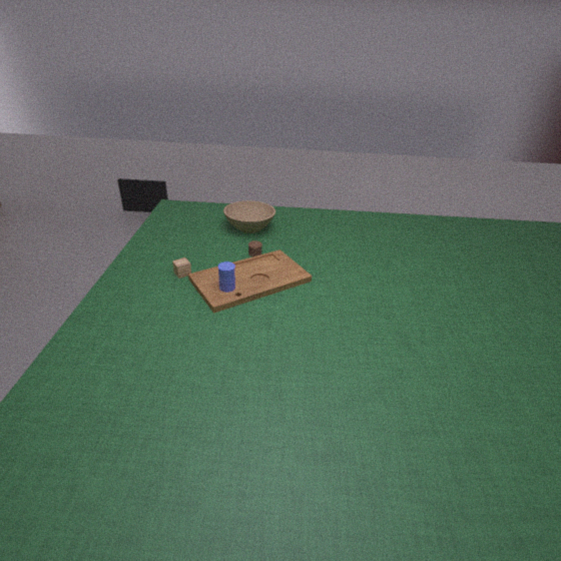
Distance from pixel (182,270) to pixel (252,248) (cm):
15
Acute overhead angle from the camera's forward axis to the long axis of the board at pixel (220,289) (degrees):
56
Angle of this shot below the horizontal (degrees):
34
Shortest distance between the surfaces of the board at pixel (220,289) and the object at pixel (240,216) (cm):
8
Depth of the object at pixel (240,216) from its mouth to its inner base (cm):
4
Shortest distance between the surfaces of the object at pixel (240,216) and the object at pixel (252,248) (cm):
5
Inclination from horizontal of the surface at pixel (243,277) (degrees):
0
